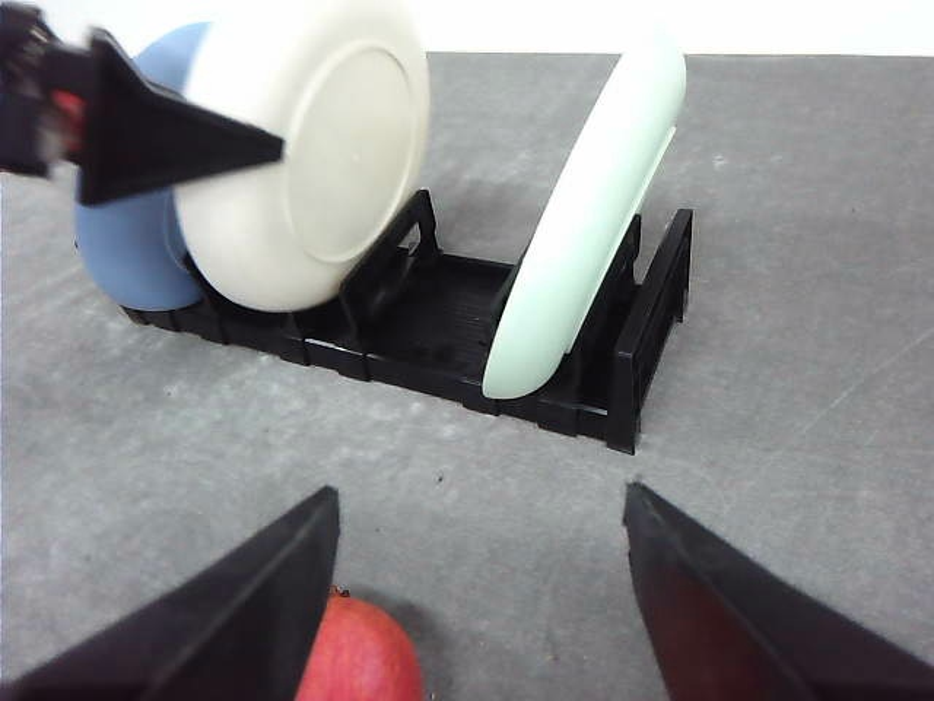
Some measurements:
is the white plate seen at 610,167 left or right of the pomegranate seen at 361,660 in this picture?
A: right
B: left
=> A
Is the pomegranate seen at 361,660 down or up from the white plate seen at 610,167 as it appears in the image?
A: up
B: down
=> B
